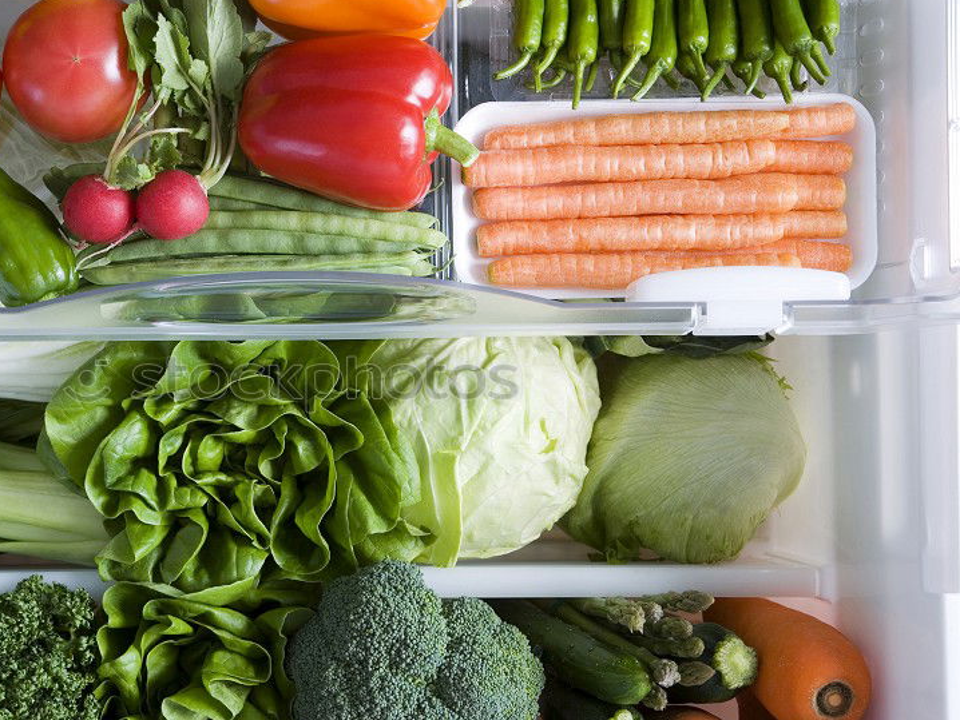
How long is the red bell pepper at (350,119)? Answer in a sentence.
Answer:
The estimated length of the red bell pepper at (350,119) is 104 millimeters.
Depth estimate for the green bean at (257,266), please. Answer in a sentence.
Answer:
The image puts the green bean at (257,266) at a depth of 597 millimeters.
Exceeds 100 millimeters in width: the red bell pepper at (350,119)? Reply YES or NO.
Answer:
NO
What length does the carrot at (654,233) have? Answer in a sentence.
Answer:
The maximum extent of the carrot at (654,233) is roughly 171 millimeters.
